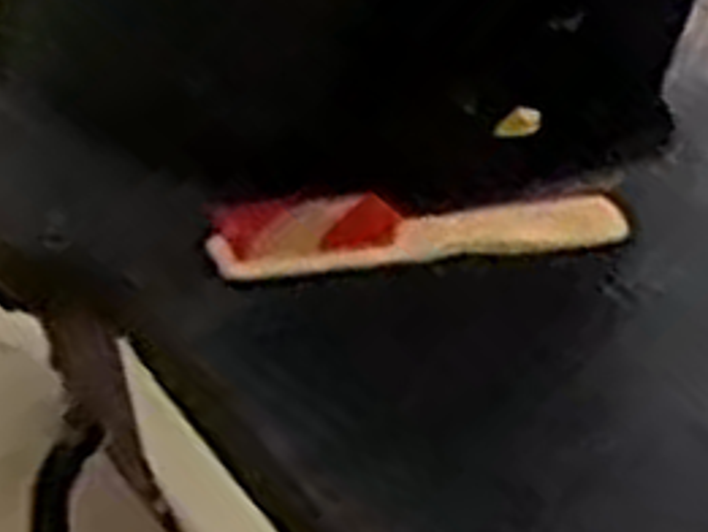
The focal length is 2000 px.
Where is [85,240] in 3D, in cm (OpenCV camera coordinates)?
(-13.2, -1.3, 97.5)

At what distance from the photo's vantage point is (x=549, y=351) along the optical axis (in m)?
1.073

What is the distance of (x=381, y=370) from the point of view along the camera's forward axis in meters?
1.023

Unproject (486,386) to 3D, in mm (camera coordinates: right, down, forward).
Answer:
(69, 63, 1058)

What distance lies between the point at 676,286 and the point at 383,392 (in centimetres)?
17.9

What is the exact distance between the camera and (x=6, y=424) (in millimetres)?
1562

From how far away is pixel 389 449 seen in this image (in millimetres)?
1044

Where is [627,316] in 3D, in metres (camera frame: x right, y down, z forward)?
(0.146, 0.027, 1.092)

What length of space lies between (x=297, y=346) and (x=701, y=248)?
0.243m

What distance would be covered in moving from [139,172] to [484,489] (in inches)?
10.72

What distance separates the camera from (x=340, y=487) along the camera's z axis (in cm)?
103.6

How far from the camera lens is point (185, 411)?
0.973 meters

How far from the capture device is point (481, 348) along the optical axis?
104.9 cm

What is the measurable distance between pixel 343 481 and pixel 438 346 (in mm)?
85

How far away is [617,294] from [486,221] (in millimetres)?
96

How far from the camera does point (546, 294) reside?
1058 millimetres

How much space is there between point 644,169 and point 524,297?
0.339ft

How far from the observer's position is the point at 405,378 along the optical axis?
1031mm
